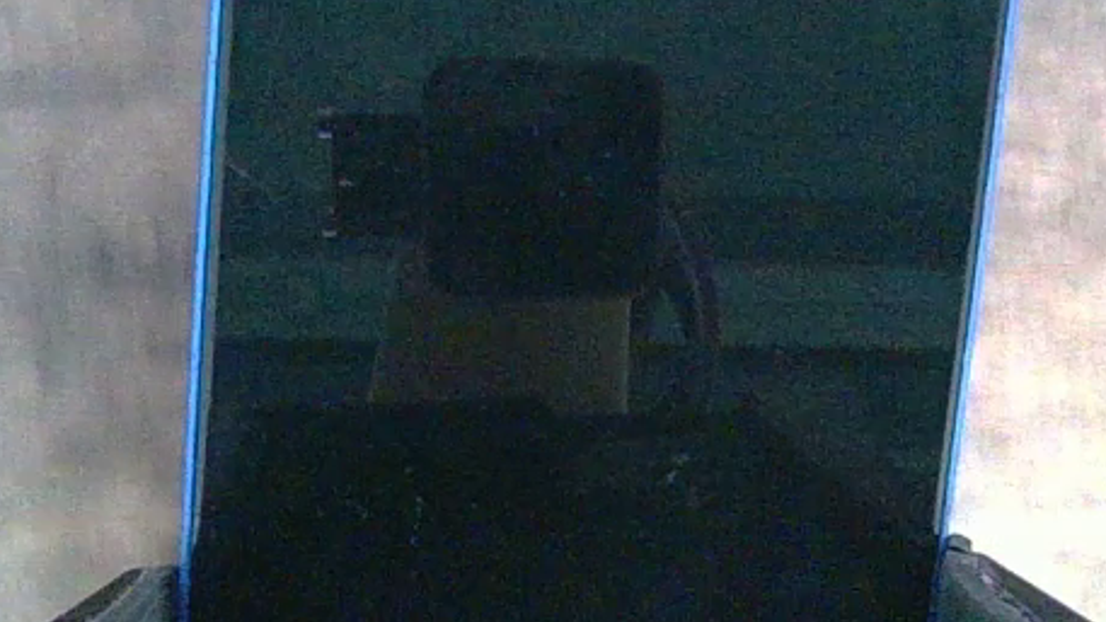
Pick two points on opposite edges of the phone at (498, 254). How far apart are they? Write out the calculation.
Real span: about 7.0 cm
Edge pixels: (201, 237), (974, 282)
Span in the image = sqrt((974 - 201)^2 + (282 - 237)^2) = 774 px
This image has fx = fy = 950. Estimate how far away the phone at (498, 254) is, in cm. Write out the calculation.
Distance from the camera = focal length * real span / span in the image = 950 * 7.0 / 774 = 8.6 cm
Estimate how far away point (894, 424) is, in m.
0.088
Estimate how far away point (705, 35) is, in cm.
8.3
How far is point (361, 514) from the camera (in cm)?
8.5
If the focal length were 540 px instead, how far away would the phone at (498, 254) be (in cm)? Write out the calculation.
Distance from the camera = focal length * real span / span in the image = 540 * 7.0 / 774 = 4.9 cm
